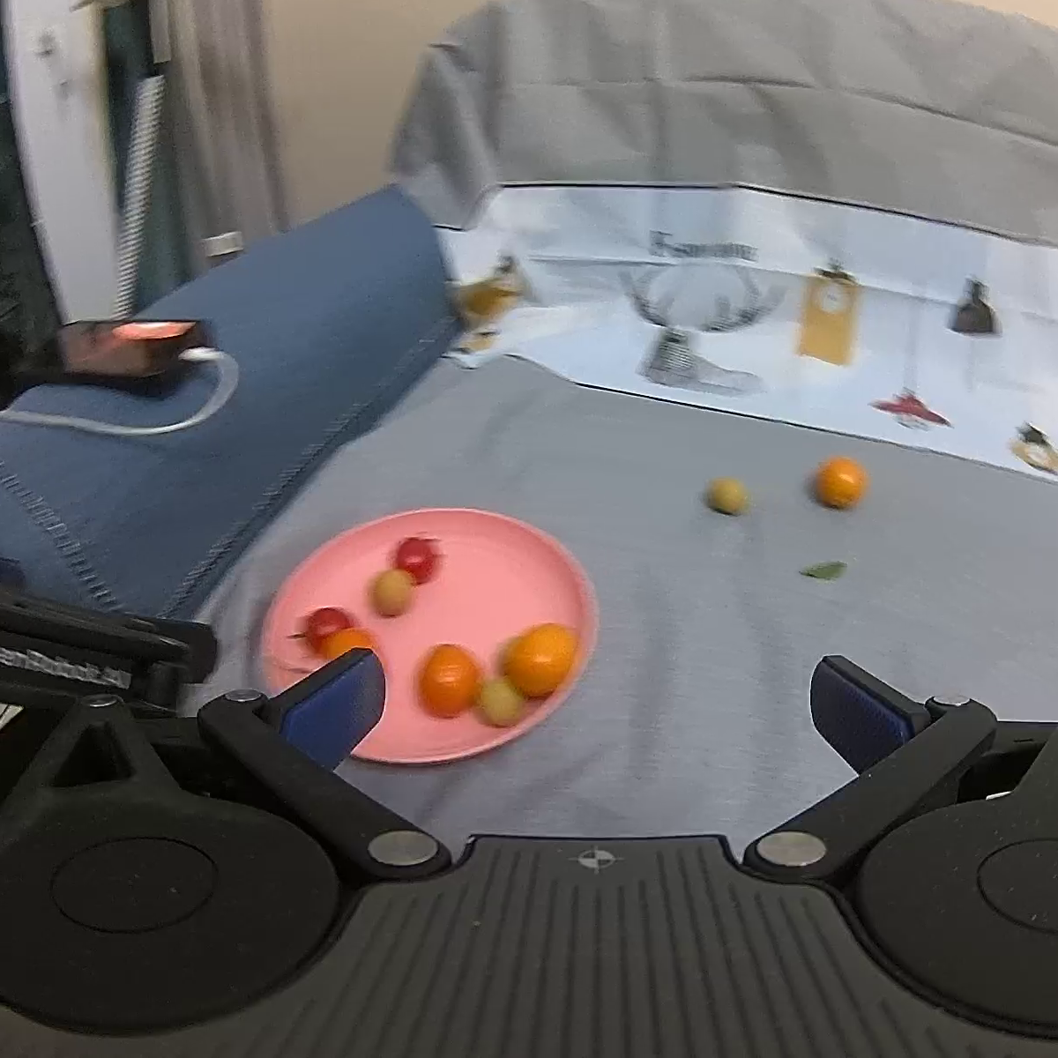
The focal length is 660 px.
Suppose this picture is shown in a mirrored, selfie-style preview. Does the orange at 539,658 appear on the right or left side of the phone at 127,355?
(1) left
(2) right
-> 1
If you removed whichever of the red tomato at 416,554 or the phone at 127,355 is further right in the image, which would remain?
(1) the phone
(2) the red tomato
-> 1
